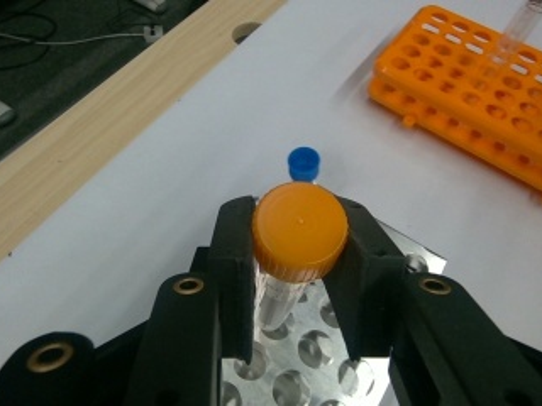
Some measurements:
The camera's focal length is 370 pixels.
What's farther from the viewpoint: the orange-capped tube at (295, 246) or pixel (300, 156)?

pixel (300, 156)

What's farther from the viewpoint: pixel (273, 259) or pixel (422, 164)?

pixel (422, 164)

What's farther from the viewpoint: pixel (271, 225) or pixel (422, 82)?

pixel (422, 82)

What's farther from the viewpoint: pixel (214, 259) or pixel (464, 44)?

pixel (464, 44)

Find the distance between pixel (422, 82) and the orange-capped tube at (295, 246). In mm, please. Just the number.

291

